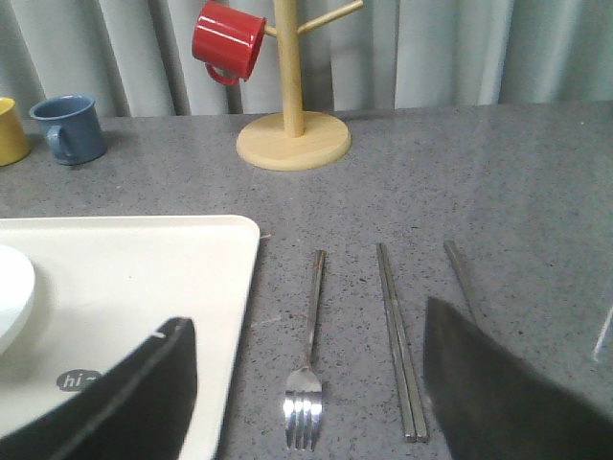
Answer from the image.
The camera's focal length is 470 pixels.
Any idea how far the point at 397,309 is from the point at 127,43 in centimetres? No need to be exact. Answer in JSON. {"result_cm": 53}
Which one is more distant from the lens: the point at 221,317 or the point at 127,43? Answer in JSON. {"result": "point at 127,43"}
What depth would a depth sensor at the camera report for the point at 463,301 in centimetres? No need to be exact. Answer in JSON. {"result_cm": 38}
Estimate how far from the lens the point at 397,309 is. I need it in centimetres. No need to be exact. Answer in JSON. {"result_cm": 37}
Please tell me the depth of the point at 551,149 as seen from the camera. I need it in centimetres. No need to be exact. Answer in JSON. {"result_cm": 56}
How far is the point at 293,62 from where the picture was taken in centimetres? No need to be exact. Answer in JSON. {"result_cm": 55}
